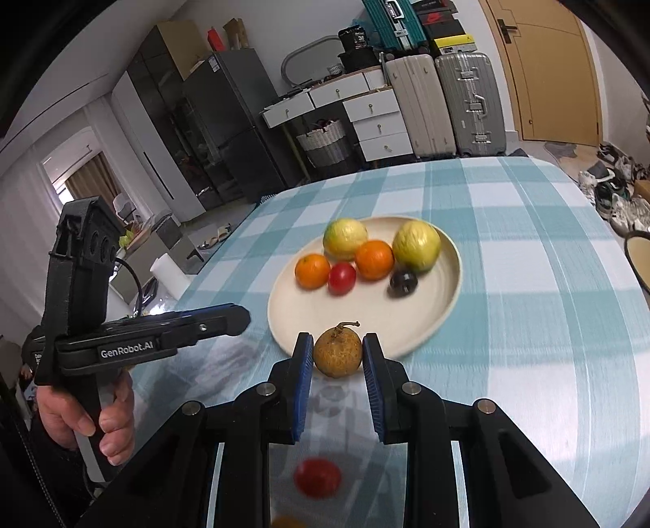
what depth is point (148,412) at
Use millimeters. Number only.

242

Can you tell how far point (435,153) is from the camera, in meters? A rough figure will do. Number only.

1.54

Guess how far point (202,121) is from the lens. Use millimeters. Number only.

1758

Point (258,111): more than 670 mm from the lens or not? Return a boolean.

true

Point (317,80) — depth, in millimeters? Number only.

1510

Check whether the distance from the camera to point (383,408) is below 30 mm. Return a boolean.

false

